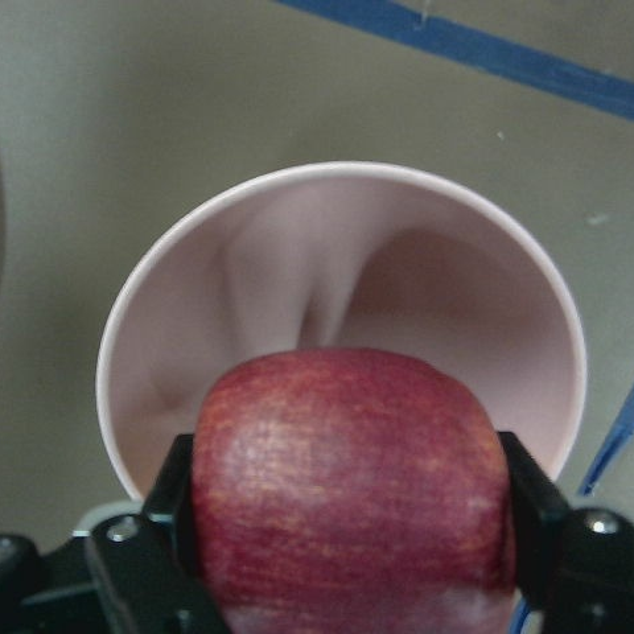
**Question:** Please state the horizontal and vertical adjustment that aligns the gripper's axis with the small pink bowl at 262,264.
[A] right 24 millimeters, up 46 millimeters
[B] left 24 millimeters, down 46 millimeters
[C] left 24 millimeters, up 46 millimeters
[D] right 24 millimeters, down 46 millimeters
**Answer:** C

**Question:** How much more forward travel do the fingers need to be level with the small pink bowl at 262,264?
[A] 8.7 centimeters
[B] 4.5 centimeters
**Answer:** B

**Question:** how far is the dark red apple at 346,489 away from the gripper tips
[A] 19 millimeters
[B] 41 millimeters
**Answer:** B

